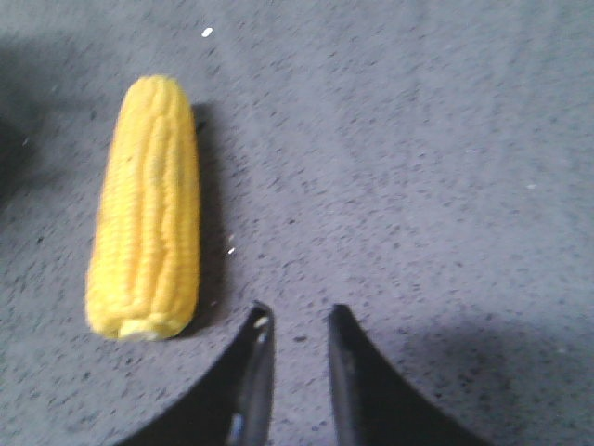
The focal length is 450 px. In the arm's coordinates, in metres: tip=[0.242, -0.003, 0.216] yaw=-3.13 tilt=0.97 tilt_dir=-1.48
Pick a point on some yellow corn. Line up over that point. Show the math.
Yellow corn: pixel (143, 273)
Where the gripper would land: (334, 415)
Offset right in the image ≈ -0.073 m
Offset up in the image ≈ 0.051 m
Image right, in the arm's axes = (cos(yaw), sin(yaw)) = (cos(-3.13), sin(-3.13)) = (-1.000, -0.012)
Image up, in the arm's axes = (-sin(yaw), cos(yaw)) = (0.012, -1.000)
Move = offset right × image right + offset up × image up = -0.073 × (-1.000, -0.012) + 0.051 × (0.012, -1.000) = (0.074, -0.050) m
Goal = tip + move = (0.242, -0.003) + (0.074, -0.050) = (0.316, -0.053) m
Distance to move = √(0.074² + (-0.050)²) = 0.089 m
Lined up already (within 0.02 m)? 0.089 ≥ 0.02, so no
